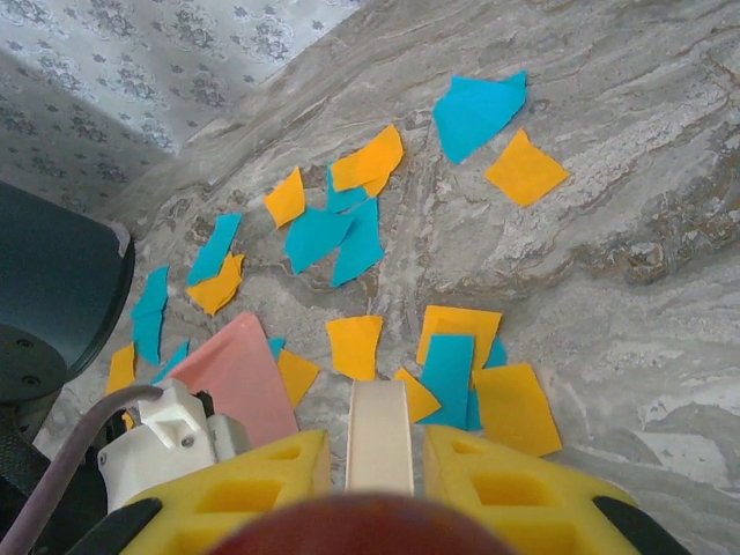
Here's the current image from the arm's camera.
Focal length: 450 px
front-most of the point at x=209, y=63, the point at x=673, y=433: point at x=673, y=433
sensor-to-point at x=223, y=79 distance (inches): 22.7
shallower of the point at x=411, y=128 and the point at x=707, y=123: point at x=707, y=123
